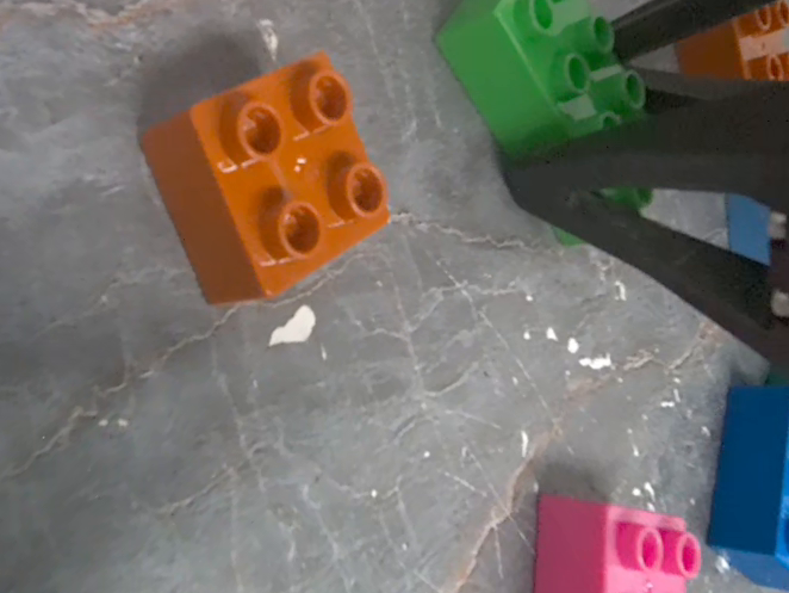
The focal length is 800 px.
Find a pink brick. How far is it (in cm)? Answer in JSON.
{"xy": [617, 581], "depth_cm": 17.3}
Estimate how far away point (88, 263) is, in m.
0.132
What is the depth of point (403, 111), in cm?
18.0
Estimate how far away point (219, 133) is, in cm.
12.8
